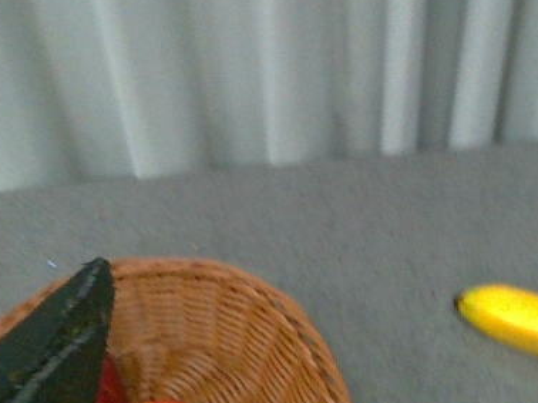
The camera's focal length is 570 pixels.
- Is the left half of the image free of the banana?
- yes
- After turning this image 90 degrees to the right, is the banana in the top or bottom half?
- bottom
